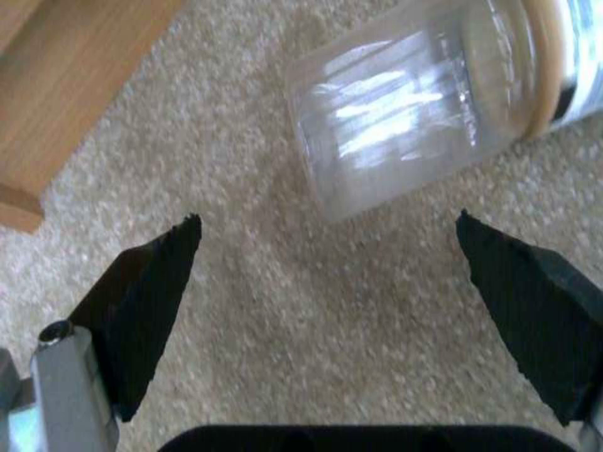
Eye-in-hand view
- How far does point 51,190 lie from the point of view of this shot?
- 8.2 inches.
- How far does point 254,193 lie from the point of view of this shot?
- 6.5 inches.
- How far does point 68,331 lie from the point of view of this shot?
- 2.6 inches.
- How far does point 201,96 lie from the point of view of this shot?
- 7.4 inches.
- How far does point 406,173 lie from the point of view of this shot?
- 5.6 inches.
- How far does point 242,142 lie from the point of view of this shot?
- 6.9 inches.
